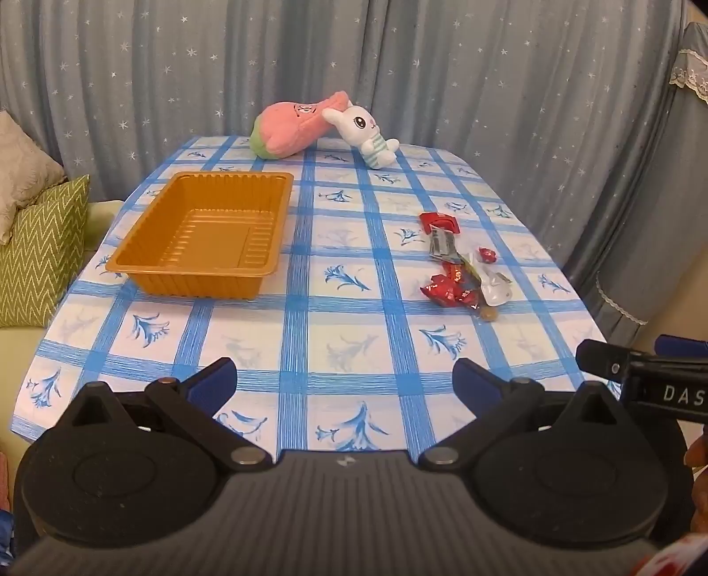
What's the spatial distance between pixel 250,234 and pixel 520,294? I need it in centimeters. 42.5 cm
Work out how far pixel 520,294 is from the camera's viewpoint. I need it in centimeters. 45.1 cm
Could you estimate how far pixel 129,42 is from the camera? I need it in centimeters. 61.1 cm
